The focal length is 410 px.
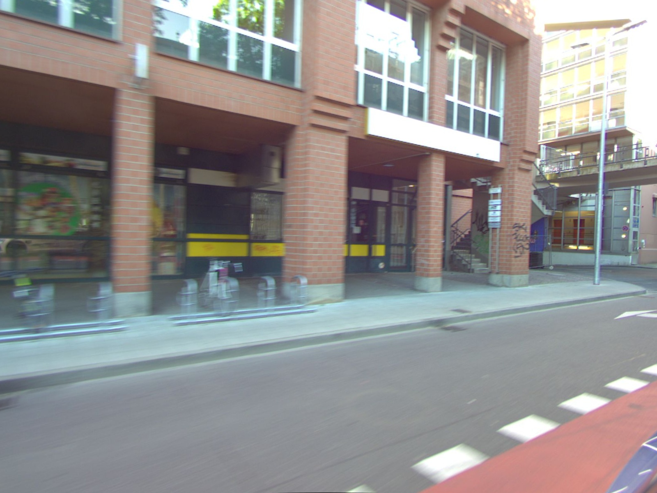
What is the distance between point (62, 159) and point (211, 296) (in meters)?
5.31

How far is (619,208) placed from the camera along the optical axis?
31.5 metres

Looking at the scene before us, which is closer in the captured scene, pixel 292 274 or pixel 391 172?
pixel 292 274

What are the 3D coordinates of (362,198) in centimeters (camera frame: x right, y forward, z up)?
(123, 1464, 167)

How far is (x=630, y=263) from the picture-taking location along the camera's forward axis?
27.5 meters

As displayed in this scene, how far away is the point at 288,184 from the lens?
29.1 ft

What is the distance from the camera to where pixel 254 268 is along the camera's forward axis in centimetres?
1240

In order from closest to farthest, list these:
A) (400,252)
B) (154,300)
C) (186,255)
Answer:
(154,300)
(186,255)
(400,252)

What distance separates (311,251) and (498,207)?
24.0 feet

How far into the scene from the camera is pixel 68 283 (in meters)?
9.56

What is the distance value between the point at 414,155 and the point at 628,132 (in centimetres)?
2512

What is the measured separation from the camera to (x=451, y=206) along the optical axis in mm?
17170

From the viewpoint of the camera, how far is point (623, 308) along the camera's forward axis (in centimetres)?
966

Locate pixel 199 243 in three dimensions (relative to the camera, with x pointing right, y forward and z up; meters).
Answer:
(-3.62, 11.46, 0.09)

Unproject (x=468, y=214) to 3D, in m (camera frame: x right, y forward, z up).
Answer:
(7.47, 21.73, 1.64)

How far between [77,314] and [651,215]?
117 feet

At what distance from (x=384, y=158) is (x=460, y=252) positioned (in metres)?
6.86

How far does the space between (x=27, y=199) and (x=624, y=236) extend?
36.8 meters

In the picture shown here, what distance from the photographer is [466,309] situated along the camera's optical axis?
8682 millimetres

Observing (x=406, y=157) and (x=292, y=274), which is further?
(x=406, y=157)

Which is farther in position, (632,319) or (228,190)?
(228,190)

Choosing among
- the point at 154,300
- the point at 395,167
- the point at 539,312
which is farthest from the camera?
the point at 395,167

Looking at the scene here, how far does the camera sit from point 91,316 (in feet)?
22.3
